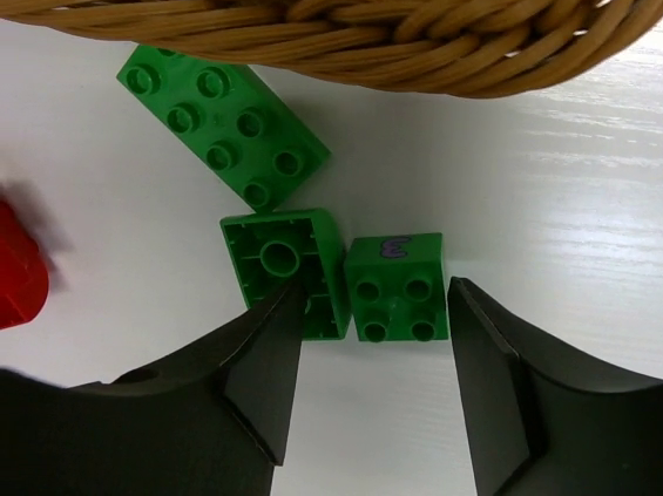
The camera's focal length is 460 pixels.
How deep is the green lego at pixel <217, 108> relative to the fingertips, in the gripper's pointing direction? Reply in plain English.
In the pointing direction, the distance still to close between the jaws and the green lego at pixel <217, 108> is 3.5cm.
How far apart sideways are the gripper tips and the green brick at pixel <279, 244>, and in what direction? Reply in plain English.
The arm's lateral step to align the jaws with the green brick at pixel <279, 244> is 3.0cm left.
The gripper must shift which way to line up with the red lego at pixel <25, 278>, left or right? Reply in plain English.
Relative to my fingers, the red lego at pixel <25, 278> is on my left.
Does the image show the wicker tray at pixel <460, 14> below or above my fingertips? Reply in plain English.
The wicker tray at pixel <460, 14> appears above the fingertips in the image.
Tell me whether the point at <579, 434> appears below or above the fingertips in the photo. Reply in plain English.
In the photo, the point at <579, 434> is below the fingertips.
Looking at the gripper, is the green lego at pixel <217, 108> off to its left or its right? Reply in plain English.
Measured against the claw, the green lego at pixel <217, 108> lies left.
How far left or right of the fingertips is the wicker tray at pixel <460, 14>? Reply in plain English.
To line the gripper up with the wicker tray at pixel <460, 14>, it needs to move 1.5cm right.
